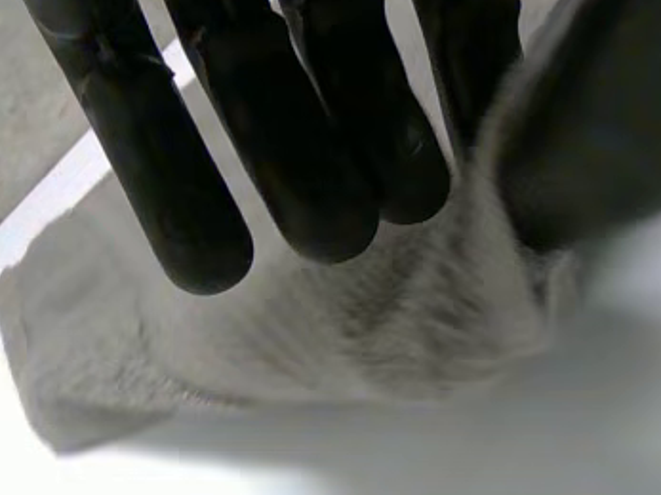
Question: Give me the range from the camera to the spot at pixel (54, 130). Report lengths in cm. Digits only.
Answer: 62.9

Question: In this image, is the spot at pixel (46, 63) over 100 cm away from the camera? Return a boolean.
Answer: false

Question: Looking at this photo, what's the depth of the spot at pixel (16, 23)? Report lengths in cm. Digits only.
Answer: 60.6

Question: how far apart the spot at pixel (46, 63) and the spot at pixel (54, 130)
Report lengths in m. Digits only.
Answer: 0.051

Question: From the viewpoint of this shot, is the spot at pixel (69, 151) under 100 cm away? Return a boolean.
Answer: true

